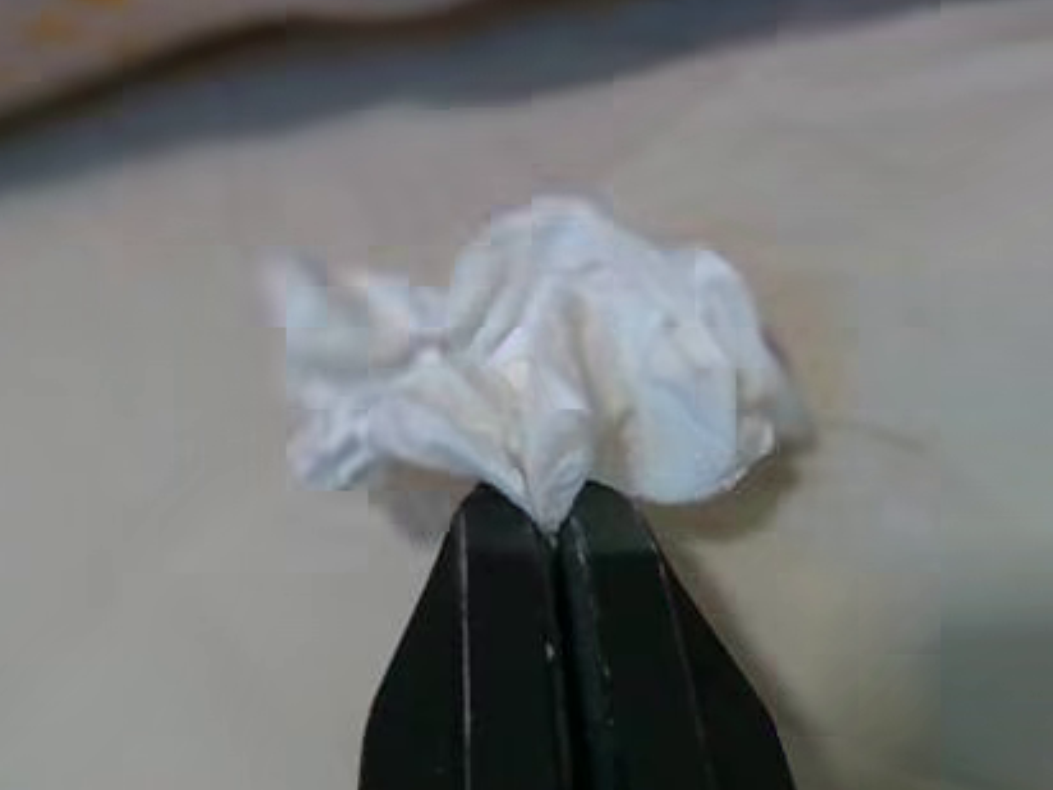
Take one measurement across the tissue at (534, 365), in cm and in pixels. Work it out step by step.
True size ~ 5.6 cm
Edge pixels: (295, 412), (762, 321)
Apparent size = sqrt((762 - 295)**2 + (412 - 321)**2) = 476 px
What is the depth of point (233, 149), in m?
0.249
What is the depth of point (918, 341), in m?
0.140
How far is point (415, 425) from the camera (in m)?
0.112
